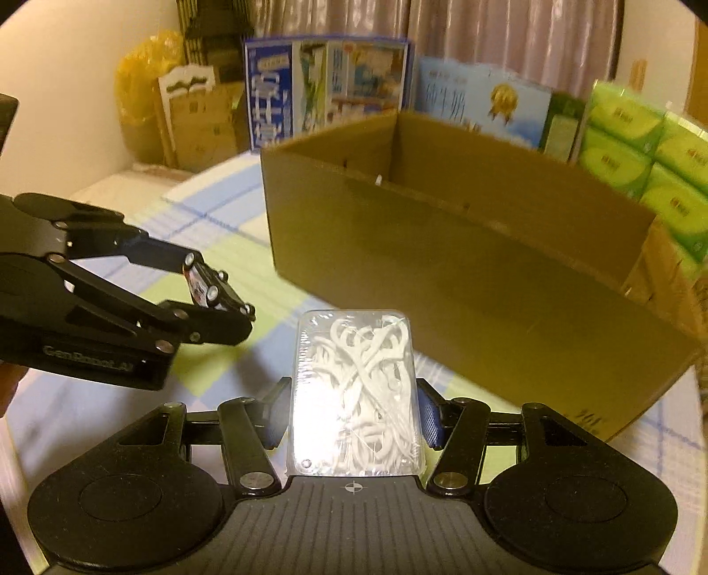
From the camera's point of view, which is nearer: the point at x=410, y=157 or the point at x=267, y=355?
the point at x=267, y=355
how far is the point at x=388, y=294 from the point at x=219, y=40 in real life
192.8 cm
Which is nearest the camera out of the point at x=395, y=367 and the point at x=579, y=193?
the point at x=395, y=367
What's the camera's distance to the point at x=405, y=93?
42.4 cm
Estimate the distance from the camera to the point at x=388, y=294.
23.4 cm
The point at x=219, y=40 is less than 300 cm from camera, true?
yes
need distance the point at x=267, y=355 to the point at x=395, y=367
14.5 cm
